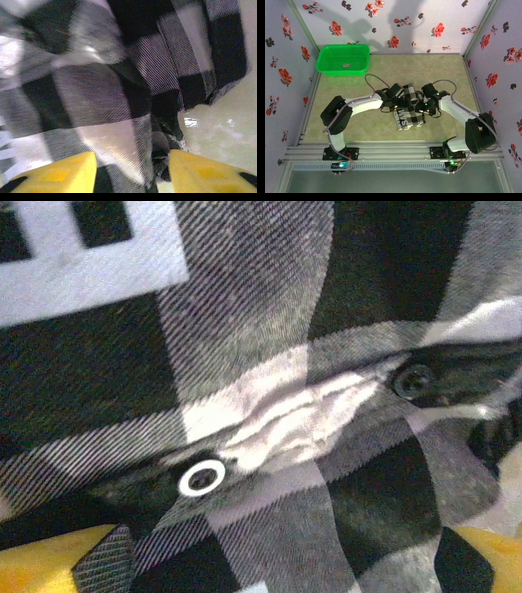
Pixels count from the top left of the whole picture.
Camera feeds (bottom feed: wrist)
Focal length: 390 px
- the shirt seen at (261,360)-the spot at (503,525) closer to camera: The shirt seen at (261,360)
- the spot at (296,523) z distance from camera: 4.5 inches
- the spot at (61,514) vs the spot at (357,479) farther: The spot at (357,479)
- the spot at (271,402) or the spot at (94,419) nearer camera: The spot at (94,419)
